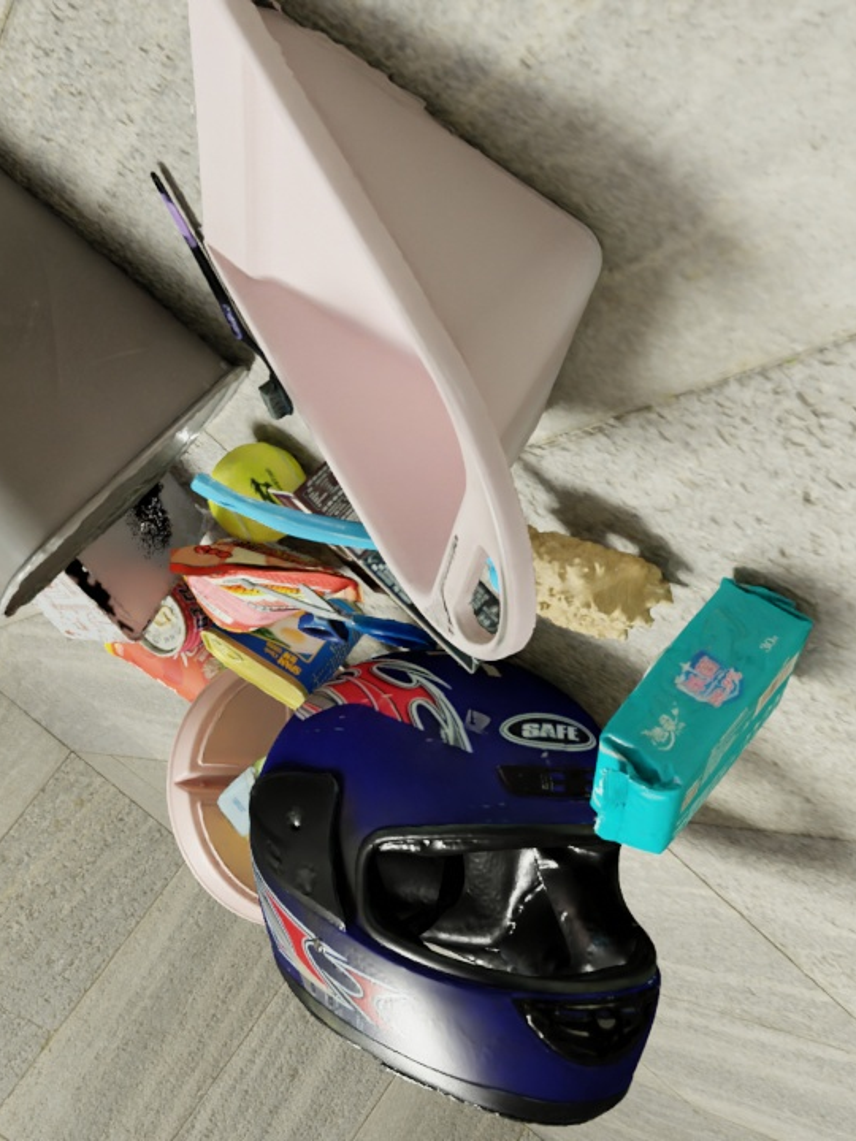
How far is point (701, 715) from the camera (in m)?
0.684
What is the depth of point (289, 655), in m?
1.099
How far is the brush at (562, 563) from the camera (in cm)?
74.6
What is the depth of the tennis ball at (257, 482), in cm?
94.1
